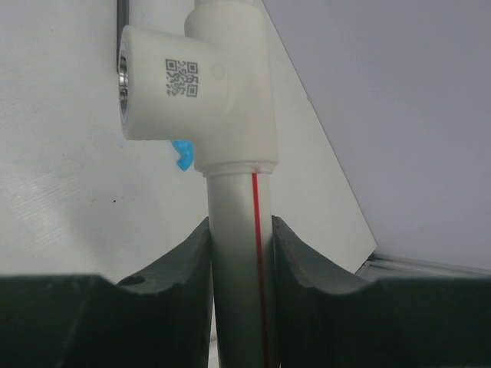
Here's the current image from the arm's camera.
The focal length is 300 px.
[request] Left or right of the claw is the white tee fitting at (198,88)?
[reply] Left.
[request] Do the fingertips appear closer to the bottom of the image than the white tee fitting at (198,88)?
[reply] Yes.
